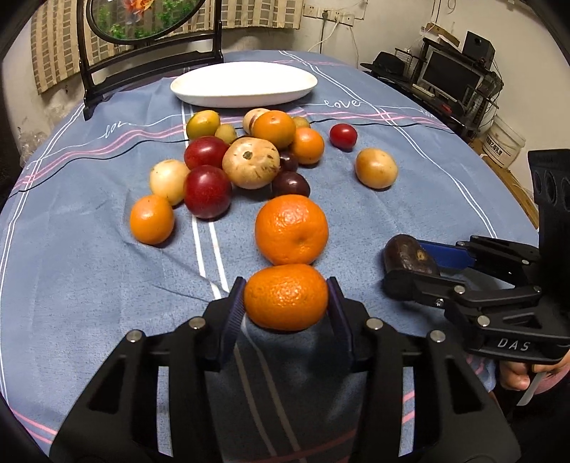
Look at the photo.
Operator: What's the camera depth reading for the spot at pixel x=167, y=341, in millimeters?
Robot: 69
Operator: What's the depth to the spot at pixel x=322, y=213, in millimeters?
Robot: 132
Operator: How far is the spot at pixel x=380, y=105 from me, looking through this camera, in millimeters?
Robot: 345
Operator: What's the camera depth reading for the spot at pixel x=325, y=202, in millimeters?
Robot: 183
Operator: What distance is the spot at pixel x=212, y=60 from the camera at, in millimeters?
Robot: 411
